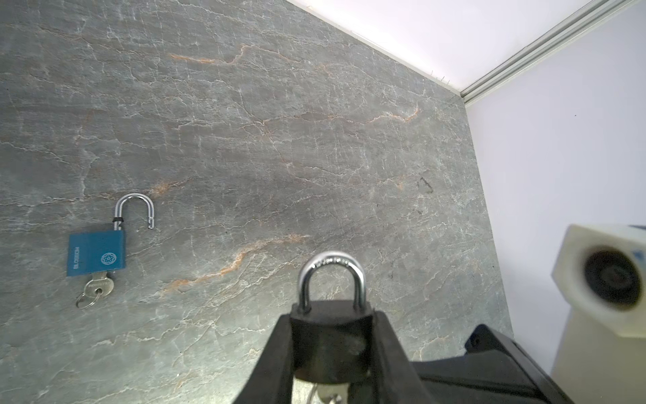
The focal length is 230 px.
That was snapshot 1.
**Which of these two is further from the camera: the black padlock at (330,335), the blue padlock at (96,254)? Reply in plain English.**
That would be the blue padlock.

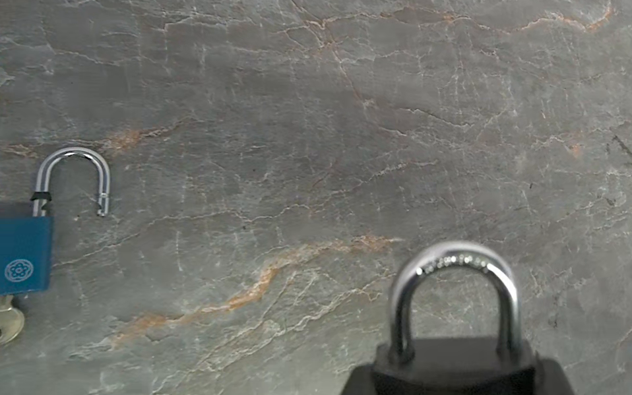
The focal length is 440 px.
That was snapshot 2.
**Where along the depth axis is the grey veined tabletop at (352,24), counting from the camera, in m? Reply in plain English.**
The grey veined tabletop at (352,24) sits about 0.360 metres away.

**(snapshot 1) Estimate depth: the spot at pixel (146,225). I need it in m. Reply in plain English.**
It's about 0.240 metres away.

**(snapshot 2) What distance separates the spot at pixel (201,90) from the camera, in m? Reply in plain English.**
The camera is 0.321 metres from the spot at pixel (201,90).

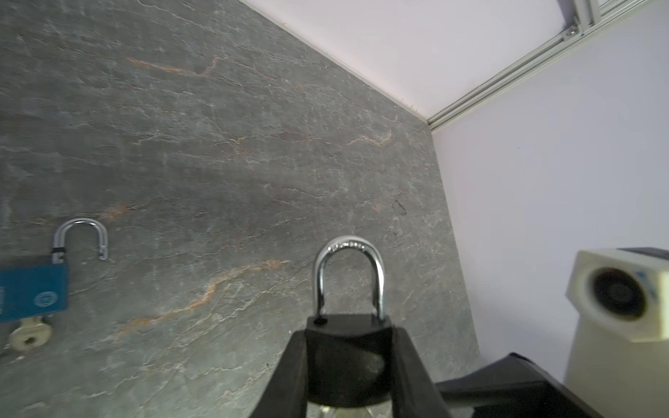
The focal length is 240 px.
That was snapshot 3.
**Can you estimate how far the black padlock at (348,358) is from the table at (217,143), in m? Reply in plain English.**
Around 0.310 metres.

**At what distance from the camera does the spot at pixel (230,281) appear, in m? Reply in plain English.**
Roughly 0.286 metres from the viewpoint.

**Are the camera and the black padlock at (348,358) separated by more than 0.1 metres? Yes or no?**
no

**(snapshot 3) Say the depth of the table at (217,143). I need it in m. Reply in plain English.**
The depth is 0.321 metres.

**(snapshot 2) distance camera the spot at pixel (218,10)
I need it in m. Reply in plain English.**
0.333 metres.

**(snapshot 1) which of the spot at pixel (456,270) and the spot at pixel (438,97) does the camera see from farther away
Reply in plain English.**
My answer is the spot at pixel (438,97).

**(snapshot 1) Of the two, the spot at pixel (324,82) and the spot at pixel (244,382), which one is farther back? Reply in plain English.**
The spot at pixel (324,82) is the more distant one.

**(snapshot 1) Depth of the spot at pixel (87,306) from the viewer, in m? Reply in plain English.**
0.204 metres, roughly.

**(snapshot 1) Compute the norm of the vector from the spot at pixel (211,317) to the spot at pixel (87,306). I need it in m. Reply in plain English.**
Around 0.103 metres, point to point.

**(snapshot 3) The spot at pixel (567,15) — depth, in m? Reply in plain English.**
The camera is 0.507 metres from the spot at pixel (567,15).

